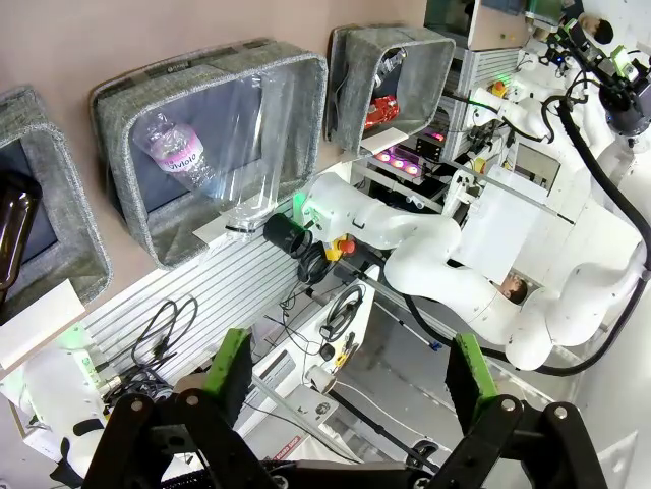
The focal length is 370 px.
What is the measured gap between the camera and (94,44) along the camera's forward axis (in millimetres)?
288

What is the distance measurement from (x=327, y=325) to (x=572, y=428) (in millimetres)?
1357

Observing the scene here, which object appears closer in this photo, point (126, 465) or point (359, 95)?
point (126, 465)

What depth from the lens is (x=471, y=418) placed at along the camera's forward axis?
0.359 ft

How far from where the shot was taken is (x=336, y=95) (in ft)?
2.16

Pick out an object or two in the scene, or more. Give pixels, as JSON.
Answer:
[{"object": "red can", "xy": [385, 108]}, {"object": "CAN basket", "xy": [392, 63]}]

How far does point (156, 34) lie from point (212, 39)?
3.60 inches

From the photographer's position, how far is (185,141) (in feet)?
1.50

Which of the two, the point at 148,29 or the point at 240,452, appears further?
the point at 148,29

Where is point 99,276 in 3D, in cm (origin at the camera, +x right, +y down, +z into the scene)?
(-32.4, 1.8, 43.9)

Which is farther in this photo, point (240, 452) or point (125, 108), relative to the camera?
point (125, 108)

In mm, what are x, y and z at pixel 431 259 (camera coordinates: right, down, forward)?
(238, -11, 861)

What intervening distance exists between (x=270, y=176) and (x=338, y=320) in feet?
3.12

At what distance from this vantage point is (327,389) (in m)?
1.61

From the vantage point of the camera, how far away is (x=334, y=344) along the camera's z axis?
156.7cm

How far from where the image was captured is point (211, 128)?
49.3 cm

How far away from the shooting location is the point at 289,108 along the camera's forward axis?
55.1cm

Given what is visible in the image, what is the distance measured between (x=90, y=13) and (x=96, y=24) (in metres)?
0.02
